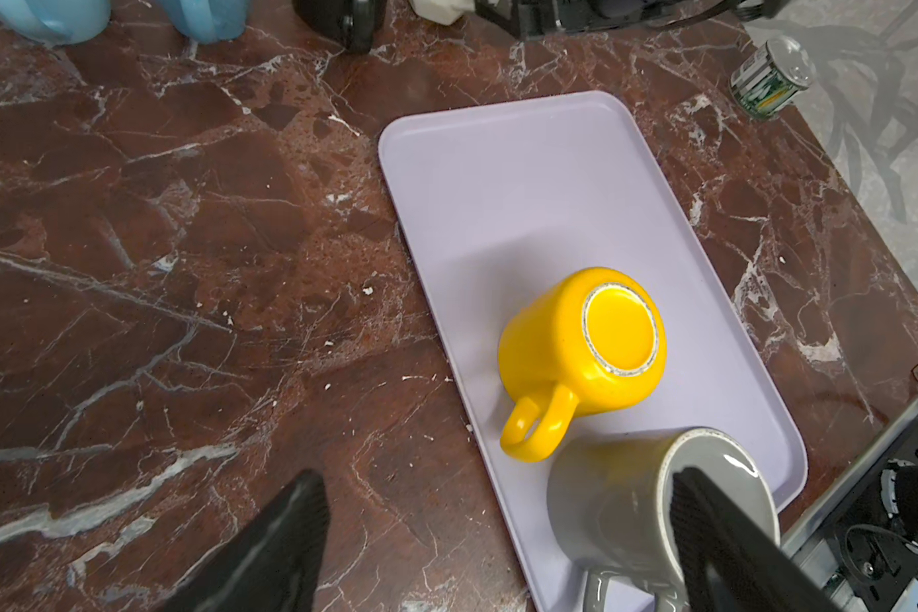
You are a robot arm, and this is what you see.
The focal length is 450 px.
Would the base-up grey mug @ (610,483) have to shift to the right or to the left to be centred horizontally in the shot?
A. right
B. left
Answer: B
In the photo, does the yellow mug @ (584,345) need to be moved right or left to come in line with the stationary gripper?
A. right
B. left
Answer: B
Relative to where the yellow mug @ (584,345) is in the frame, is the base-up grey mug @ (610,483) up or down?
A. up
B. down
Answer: B
